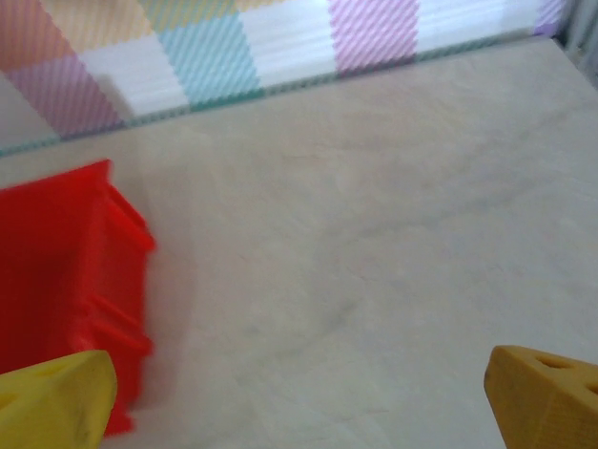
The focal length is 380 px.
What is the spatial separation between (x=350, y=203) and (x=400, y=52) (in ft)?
0.704

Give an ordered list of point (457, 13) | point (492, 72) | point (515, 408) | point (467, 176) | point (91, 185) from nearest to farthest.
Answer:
point (515, 408), point (91, 185), point (467, 176), point (492, 72), point (457, 13)

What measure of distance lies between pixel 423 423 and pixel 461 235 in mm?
130

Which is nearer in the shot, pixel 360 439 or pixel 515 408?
pixel 515 408

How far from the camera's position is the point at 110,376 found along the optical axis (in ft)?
0.297

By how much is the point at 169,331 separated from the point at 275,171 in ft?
0.530

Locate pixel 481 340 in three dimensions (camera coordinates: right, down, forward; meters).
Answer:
(0.113, 0.072, 0.232)

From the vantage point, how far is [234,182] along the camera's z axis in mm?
341

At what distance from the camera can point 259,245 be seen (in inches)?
11.75

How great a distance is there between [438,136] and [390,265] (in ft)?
0.443

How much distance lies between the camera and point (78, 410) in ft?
0.256

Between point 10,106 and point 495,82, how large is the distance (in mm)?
519

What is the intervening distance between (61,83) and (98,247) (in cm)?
27.4

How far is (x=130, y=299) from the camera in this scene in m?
0.267

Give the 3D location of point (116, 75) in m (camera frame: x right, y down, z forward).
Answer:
(-0.199, -0.162, 0.404)

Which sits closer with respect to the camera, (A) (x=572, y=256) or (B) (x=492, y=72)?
(A) (x=572, y=256)

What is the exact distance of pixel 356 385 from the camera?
0.230 metres

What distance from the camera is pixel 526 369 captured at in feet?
0.257

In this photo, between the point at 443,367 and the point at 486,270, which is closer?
the point at 443,367

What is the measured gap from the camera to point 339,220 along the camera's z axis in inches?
11.77

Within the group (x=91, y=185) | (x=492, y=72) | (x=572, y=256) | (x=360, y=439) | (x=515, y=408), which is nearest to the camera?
(x=515, y=408)

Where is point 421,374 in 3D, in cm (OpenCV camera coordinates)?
(7.4, 9.1, 22.7)

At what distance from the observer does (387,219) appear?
29.2 cm
